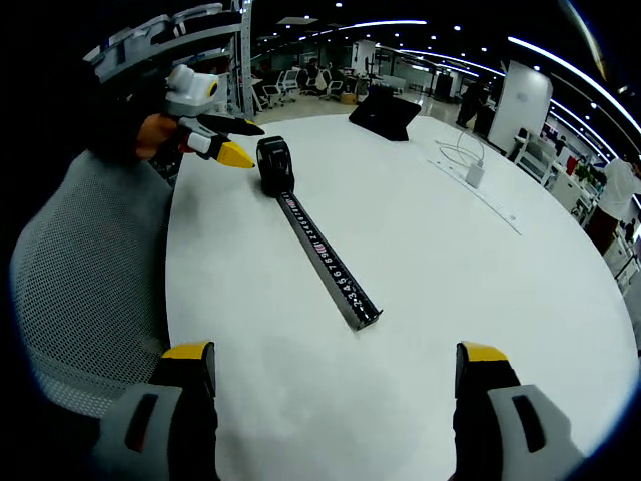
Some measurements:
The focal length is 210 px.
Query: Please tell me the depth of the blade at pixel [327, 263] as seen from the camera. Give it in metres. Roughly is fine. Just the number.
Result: 0.23
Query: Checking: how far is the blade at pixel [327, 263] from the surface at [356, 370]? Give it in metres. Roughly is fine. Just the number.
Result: 0.12
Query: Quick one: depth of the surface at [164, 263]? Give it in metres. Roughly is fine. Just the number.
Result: 0.26
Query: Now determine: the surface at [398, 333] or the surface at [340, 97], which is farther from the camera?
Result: surface at [340, 97]
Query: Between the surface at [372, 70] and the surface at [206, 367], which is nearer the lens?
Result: surface at [206, 367]
